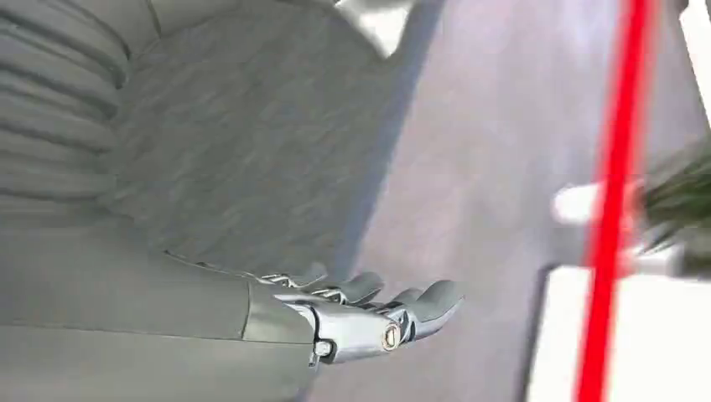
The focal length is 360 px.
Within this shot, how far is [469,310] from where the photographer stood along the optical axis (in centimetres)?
198.0

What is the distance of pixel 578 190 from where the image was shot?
2661 millimetres

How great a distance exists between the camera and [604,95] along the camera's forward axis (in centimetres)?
345.3

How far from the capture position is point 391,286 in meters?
1.563
